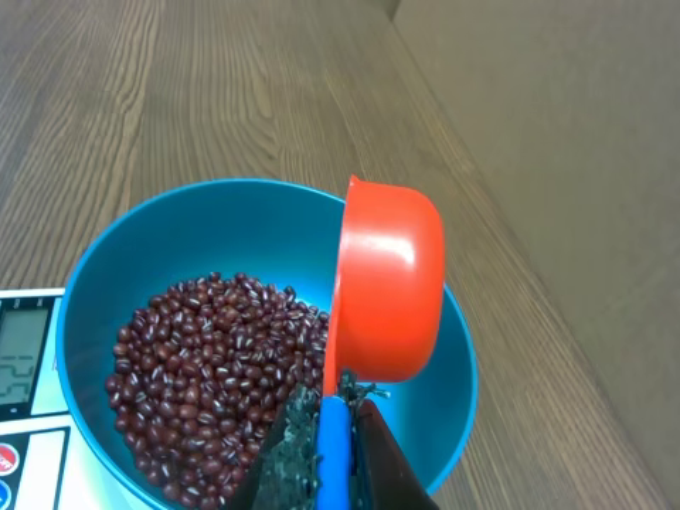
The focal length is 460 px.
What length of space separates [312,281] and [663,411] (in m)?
0.28

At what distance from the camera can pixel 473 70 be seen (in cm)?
59.0

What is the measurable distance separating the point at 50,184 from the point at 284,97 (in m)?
0.27

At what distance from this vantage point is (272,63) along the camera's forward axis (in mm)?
563

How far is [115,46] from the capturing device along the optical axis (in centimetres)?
46.9

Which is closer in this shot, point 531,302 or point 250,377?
point 250,377

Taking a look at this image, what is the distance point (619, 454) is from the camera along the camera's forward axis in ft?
1.10

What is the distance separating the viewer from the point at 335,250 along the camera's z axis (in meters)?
0.26

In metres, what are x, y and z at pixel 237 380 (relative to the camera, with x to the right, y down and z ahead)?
(-0.047, 0.057, 0.211)

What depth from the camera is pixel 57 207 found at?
312 millimetres

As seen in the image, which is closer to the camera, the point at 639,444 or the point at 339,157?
the point at 639,444

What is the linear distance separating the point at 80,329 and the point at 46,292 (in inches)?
3.89

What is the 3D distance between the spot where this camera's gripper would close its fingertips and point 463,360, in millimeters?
123

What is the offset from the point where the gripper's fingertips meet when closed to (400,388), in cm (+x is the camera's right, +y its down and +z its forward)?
(3.0, 3.5, 14.3)

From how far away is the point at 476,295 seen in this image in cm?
40.1

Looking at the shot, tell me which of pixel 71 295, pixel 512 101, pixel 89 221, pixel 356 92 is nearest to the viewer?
pixel 71 295

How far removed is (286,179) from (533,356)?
0.26 metres

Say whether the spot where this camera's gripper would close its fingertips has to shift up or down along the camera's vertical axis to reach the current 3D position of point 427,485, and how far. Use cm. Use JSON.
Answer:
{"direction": "down", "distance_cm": 4.6}

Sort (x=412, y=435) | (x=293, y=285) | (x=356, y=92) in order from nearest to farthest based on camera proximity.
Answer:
(x=412, y=435)
(x=293, y=285)
(x=356, y=92)

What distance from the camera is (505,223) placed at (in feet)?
1.63

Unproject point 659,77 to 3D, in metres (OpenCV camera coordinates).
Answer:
(0.250, -0.139, 0.353)

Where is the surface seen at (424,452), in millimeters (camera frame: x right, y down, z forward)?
(35, 81, 188)

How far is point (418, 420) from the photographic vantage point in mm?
211

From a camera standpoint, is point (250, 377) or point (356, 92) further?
point (356, 92)

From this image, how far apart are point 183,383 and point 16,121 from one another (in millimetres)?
283

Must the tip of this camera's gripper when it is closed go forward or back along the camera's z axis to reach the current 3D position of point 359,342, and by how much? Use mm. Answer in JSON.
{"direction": "forward", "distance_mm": 26}

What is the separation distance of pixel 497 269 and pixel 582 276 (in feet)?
0.24
